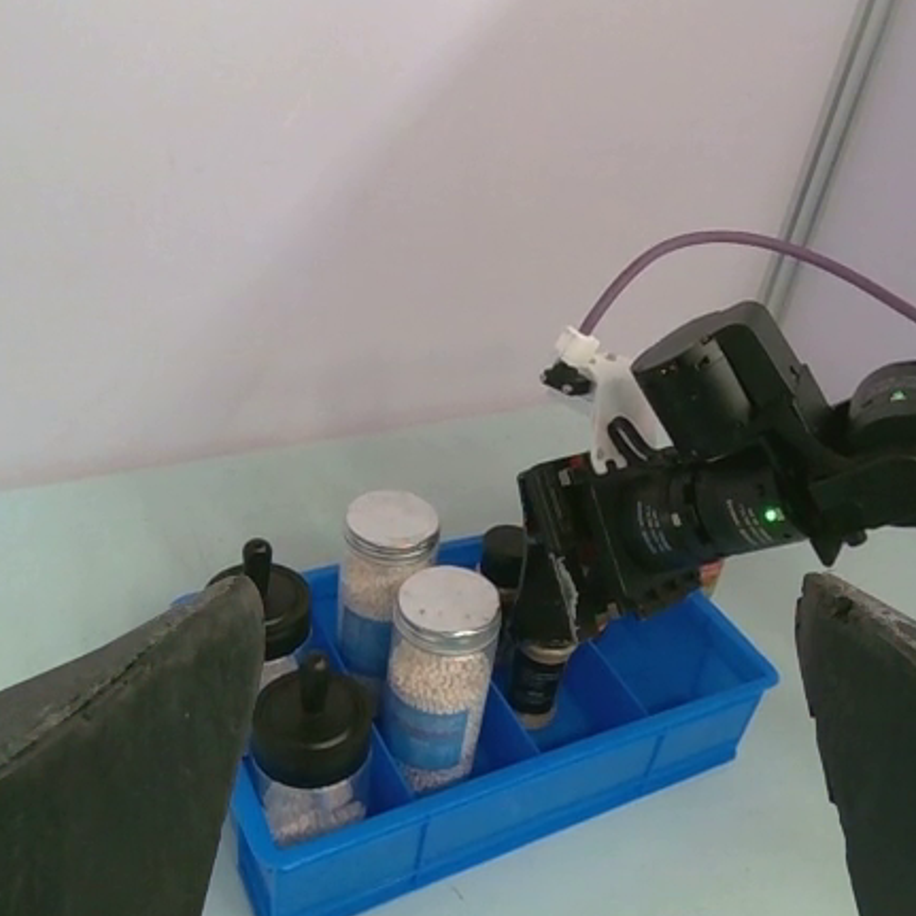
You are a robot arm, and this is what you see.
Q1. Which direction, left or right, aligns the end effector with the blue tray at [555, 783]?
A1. Right

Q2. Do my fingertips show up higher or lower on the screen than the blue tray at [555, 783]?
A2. Higher

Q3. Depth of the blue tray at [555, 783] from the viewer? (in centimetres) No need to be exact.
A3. 53 centimeters

